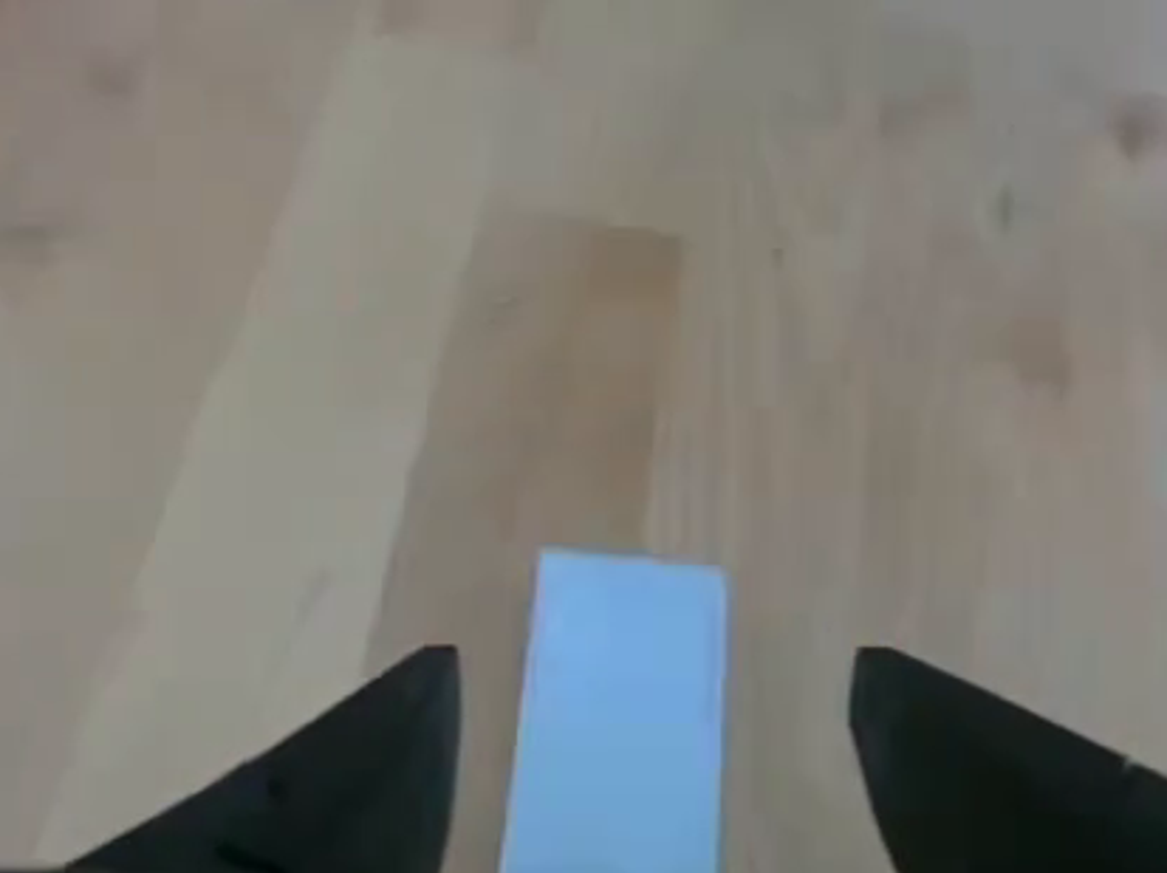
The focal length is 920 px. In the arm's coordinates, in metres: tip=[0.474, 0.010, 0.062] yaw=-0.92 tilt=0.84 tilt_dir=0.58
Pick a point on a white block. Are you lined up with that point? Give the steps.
White block: at (620, 741)
Where the gripper would land if lowered vertically: (612, 758)
Offset right in the image ≈ 0.001 m
Offset up in the image ≈ 0.003 m
Image right, in the arm's axes = (cos(yaw), sin(yaw)) = (cos(-0.92), sin(-0.92)) = (0.606, -0.796)
Image up, in the arm's axes = (-sin(yaw), cos(yaw)) = (0.796, 0.606)
Move = offset right · image right + offset up · image up = 0.001 · (0.606, -0.796) + 0.003 · (0.796, 0.606) = (0.003, 0.001) m
Target = tip + move = (0.474, 0.010) + (0.003, 0.001) = (0.477, 0.011) m
Length of the move = √(0.003² + 0.001²) = 0.003 m
Lined up (within 0.02 m)? 0.003 < 0.02, so yes
